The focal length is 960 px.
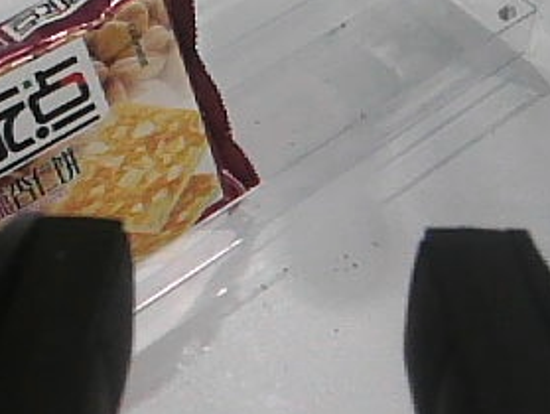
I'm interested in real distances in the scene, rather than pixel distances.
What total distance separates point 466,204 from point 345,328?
84 millimetres

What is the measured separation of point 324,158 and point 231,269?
0.073 m

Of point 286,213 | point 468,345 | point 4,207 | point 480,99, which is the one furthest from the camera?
point 480,99

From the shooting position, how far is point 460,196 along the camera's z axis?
0.450 m

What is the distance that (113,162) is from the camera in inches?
14.79

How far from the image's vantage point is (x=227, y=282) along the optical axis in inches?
16.80

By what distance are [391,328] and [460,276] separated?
313 mm

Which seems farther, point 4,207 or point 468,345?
point 4,207

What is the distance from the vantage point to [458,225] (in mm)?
439

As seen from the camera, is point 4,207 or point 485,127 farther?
point 485,127

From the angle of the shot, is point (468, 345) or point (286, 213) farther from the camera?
point (286, 213)

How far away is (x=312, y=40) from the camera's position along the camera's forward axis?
506 mm

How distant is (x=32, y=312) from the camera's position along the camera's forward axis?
0.323 feet

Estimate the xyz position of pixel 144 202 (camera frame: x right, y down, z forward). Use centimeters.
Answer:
(-5.3, -0.2, 39.5)

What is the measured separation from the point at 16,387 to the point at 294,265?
1.130 ft

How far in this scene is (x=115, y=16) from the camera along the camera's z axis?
344 millimetres

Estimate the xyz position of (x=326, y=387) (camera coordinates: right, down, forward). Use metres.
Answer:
(0.020, 0.071, 0.401)

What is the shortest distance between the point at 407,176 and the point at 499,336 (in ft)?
1.199

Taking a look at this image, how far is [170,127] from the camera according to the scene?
0.383 meters

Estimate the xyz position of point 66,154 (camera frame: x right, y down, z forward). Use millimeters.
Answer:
(-78, -19, 360)

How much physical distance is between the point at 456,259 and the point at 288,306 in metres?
0.315

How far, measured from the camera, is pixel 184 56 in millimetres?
375

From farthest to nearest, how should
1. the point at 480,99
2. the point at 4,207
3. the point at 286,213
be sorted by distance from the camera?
the point at 480,99, the point at 286,213, the point at 4,207
